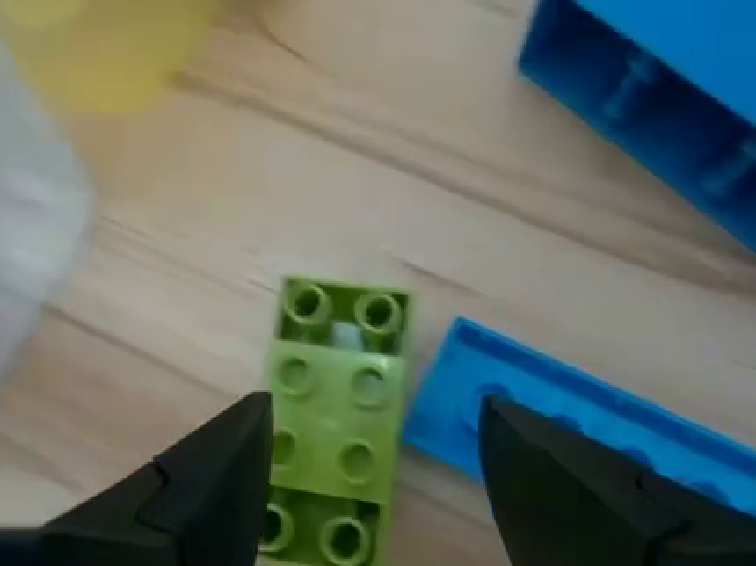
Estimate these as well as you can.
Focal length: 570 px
### Operator check: the flat blue plate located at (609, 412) left or right of TCP?
Right.

### By how much, and which way, is the lime green brick off to the side of the gripper?
8 millimetres left.

### What up/down adjustment of the end effector, in its own frame, centers it on the lime green brick?
6 millimetres down.

